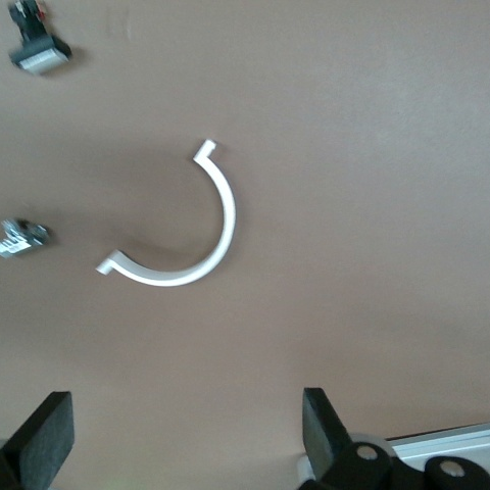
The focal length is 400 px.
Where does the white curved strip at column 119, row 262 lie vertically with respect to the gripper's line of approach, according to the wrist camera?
Up 2.1 centimeters.
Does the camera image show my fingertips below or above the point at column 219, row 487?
Above.
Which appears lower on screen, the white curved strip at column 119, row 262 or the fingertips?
The fingertips.
